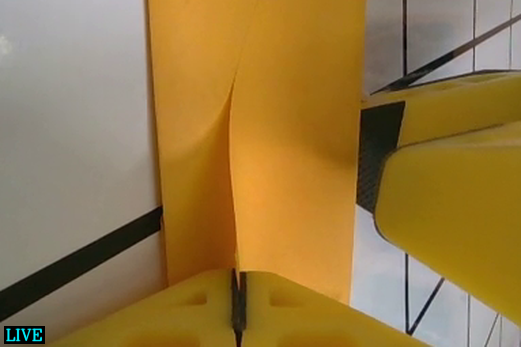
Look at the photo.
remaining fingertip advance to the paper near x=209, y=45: 1.8 centimetres
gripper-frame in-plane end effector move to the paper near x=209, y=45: Left by 0.5 centimetres and up by 4.0 centimetres
